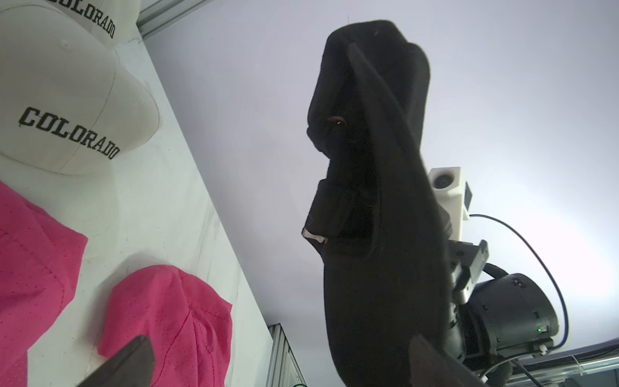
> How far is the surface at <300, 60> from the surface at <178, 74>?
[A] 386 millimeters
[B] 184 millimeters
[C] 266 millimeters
C
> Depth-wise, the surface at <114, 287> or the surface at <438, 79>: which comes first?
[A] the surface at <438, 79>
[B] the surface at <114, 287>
B
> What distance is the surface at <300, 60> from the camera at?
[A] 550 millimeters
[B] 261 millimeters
A
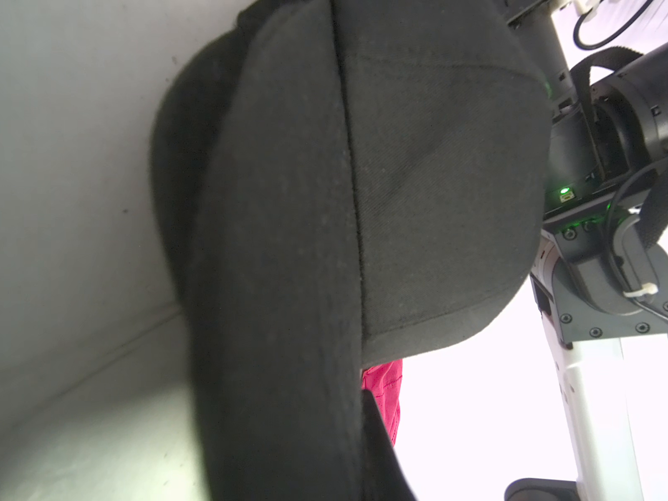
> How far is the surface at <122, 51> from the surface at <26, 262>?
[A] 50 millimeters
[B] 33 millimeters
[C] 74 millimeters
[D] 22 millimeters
A
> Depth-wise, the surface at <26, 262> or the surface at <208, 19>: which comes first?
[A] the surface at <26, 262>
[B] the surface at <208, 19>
A
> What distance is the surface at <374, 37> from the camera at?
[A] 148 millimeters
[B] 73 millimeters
B
